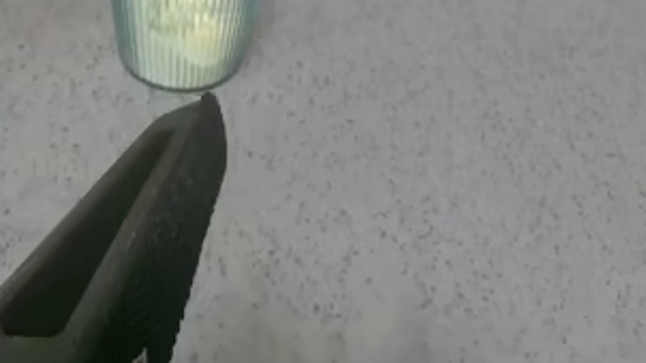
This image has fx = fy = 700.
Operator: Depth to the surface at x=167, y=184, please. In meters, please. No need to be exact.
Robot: 0.10 m
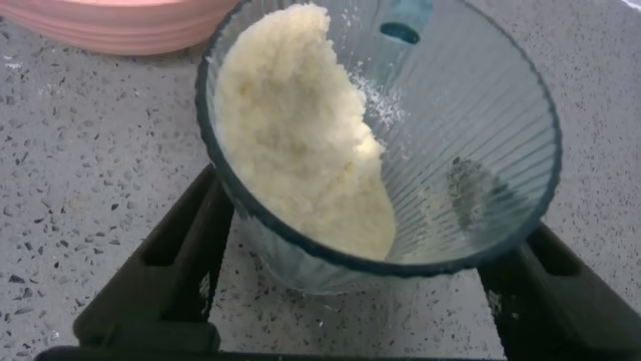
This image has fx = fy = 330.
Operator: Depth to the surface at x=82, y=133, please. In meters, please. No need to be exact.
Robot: 0.15 m
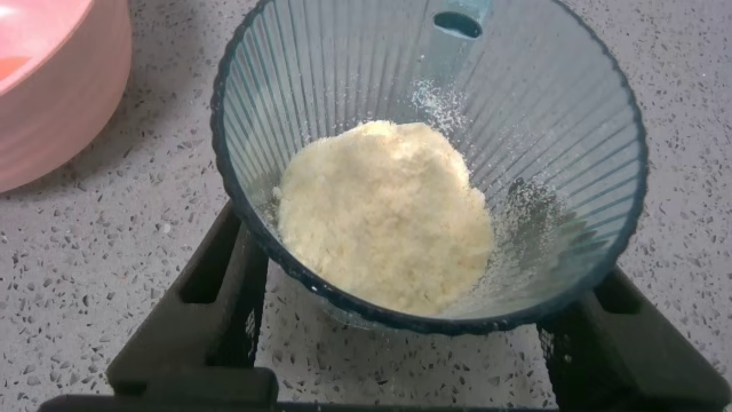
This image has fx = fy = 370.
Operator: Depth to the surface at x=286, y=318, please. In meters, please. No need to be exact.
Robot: 0.16 m
